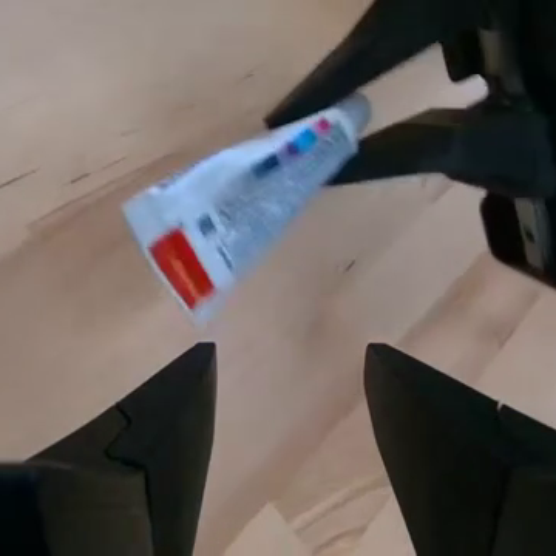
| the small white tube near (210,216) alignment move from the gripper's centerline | left 1 inch, then up 1 inch |
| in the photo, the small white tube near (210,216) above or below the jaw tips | above |
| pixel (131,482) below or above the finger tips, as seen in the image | below |
